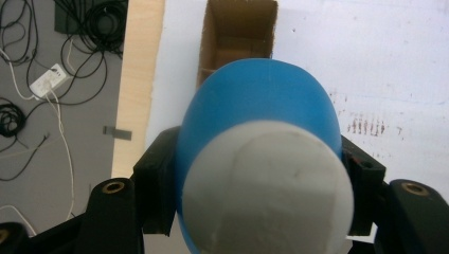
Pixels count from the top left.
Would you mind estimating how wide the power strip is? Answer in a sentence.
I'd estimate 3.8 inches.
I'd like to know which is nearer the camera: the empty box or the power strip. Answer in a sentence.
It looks like the empty box is nearer.
